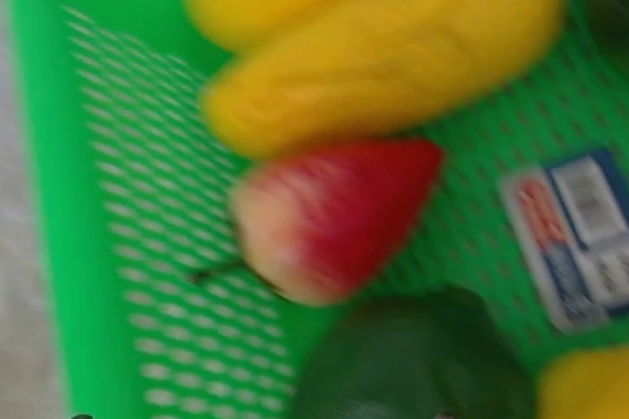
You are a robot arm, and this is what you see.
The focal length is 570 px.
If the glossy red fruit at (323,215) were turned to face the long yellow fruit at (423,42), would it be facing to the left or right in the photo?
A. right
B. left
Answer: A. right
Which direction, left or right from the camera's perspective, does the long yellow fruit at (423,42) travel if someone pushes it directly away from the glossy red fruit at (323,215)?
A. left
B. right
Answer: B. right
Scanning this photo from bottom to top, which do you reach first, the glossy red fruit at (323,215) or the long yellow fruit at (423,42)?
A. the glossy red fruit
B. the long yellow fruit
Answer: A. the glossy red fruit
